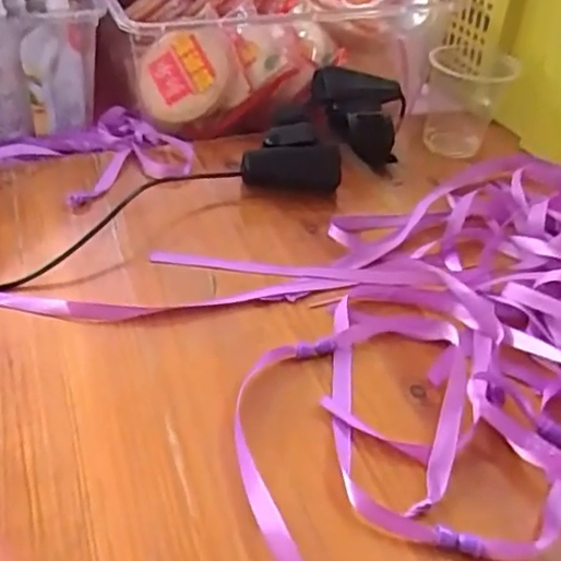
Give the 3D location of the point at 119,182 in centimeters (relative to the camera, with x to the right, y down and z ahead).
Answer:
(-11.9, -7.2, 47.8)

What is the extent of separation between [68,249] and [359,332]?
191 millimetres

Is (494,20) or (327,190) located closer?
(327,190)

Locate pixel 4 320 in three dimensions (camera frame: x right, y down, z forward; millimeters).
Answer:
(-161, 23, 369)

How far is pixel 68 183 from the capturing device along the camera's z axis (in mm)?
479

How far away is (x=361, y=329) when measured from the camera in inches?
15.06

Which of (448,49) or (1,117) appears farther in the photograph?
(448,49)

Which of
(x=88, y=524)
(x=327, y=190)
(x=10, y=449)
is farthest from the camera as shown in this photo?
(x=327, y=190)

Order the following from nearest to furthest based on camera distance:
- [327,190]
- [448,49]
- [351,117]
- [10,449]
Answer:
1. [10,449]
2. [327,190]
3. [351,117]
4. [448,49]

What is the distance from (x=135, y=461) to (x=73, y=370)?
67mm

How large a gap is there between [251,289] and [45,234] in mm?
146

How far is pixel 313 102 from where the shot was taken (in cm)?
57.9

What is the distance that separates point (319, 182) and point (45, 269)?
210 millimetres

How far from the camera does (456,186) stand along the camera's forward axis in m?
0.50

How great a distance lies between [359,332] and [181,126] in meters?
0.29

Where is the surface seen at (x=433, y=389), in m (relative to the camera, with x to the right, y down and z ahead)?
(0.079, 0.057, 0.354)

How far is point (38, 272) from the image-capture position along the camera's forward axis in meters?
0.40

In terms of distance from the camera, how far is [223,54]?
0.55 meters

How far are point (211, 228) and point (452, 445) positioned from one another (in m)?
0.23

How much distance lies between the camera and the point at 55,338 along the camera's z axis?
14.13 inches

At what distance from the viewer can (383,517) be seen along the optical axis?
0.953ft

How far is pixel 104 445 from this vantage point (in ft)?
1.00

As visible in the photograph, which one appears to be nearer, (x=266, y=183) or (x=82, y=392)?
(x=82, y=392)
